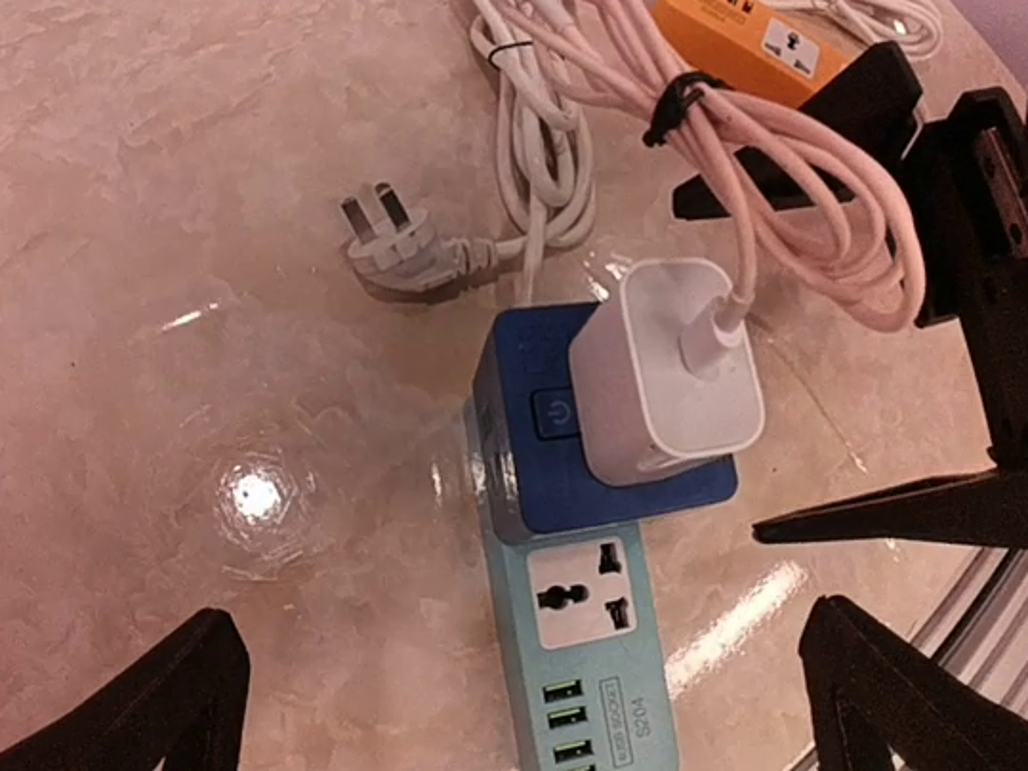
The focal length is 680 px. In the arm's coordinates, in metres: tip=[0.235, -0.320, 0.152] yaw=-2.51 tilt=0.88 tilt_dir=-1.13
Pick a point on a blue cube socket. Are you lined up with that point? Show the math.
Blue cube socket: at (542, 485)
Going straight down, the gripper lands at: (431, 614)
Error right in the image ≈ 0.018 m
Error up in the image ≈ 0.034 m
Image right, in the arm's axes = (cos(yaw), sin(yaw)) = (cos(-2.51), sin(-2.51)) = (-0.807, -0.590)
Image up, in the arm's axes = (-sin(yaw), cos(yaw)) = (0.590, -0.807)
Move = error right × image right + error up × image up = 0.018 × (-0.807, -0.590) + 0.034 × (0.590, -0.807) = (0.006, -0.038) m
Goal = tip + move = (0.235, -0.320) + (0.006, -0.038) = (0.241, -0.358) m
Length of the move = √(0.006² + (-0.038)²) = 0.038 m
Lined up (within 0.02 m)? 0.038 ≥ 0.02, so no
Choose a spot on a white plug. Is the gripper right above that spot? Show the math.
White plug: at (666, 380)
Going straight down, the gripper lands at: (431, 614)
Error right in the image ≈ 0.033 m
Error up in the image ≈ 0.047 m
Image right, in the arm's axes = (cos(yaw), sin(yaw)) = (cos(-2.51), sin(-2.51)) = (-0.807, -0.590)
Image up, in the arm's axes = (-sin(yaw), cos(yaw)) = (0.590, -0.807)
Move = error right × image right + error up × image up = 0.033 × (-0.807, -0.590) + 0.047 × (0.590, -0.807) = (0.001, -0.057) m
Goal = tip + move = (0.235, -0.320) + (0.001, -0.057) = (0.236, -0.377) m
Length of the move = √(0.001² + (-0.057)²) = 0.057 m
Lined up (within 0.02 m)? 0.057 ≥ 0.02, so no
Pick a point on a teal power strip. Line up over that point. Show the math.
Teal power strip: at (573, 594)
Going straight down, the gripper lands at: (431, 614)
Error right in the image ≈ 0.044 m
Error up in the image ≈ 0.006 m
Image right, in the arm's axes = (cos(yaw), sin(yaw)) = (cos(-2.51), sin(-2.51)) = (-0.807, -0.590)
Image up, in the arm's axes = (-sin(yaw), cos(yaw)) = (0.590, -0.807)
Move = error right × image right + error up × image up = 0.044 × (-0.807, -0.590) + 0.006 × (0.590, -0.807) = (-0.032, -0.031) m
Goal = tip + move = (0.235, -0.320) + (-0.032, -0.031) = (0.203, -0.351) m
Length of the move = √((-0.032)² + (-0.031)²) = 0.045 m
Already lined up (within 0.02 m)? 0.045 ≥ 0.02, so no
